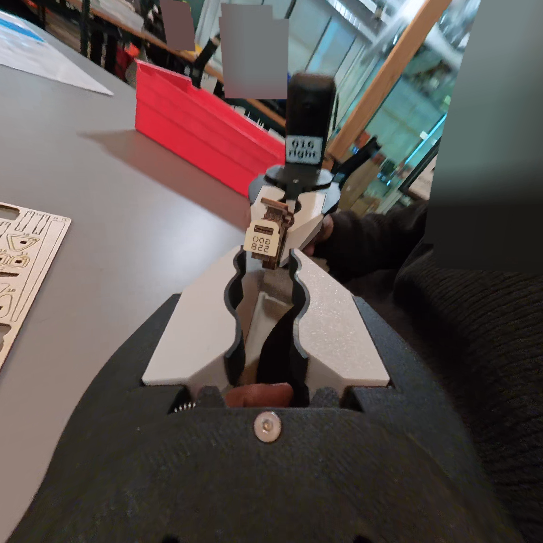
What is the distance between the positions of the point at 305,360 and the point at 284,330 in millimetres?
194

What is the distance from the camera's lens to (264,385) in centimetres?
17.1

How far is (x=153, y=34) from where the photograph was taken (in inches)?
104.28

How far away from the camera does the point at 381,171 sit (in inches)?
184.05

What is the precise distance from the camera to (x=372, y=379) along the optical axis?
0.209 ft

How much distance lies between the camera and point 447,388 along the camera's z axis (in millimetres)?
171

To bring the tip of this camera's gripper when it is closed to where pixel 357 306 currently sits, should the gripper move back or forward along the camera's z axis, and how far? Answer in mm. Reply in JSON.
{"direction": "back", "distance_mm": 64}

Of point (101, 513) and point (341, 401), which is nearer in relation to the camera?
point (101, 513)

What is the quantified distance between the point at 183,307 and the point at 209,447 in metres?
0.051

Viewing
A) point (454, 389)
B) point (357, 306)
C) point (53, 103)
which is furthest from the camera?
point (53, 103)

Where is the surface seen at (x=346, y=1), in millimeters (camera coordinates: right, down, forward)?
(1363, -4899, 4134)

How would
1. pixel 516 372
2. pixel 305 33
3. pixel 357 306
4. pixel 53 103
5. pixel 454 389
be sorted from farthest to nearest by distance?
pixel 305 33, pixel 53 103, pixel 454 389, pixel 516 372, pixel 357 306

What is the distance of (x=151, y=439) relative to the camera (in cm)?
4.8

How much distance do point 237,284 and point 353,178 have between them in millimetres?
4349

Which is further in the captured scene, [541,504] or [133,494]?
[541,504]

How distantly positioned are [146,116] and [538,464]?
23.57 inches

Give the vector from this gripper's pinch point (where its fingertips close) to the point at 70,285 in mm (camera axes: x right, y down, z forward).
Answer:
(-150, 25, 18)

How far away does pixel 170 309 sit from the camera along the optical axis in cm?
8.7

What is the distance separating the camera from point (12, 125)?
0.858 feet

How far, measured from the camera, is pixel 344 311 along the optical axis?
0.086 meters

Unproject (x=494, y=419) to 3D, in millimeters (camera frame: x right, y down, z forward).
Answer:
(136, 90, 139)

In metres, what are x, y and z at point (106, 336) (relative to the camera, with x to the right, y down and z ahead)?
(-0.115, 0.045, 0.158)

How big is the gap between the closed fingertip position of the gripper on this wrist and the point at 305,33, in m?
6.803

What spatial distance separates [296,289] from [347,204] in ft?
14.676

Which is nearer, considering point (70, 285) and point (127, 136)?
point (70, 285)

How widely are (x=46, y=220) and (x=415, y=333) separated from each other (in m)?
0.348

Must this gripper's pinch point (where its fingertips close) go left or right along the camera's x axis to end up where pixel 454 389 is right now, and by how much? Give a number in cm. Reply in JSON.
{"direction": "right", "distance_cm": 13.4}
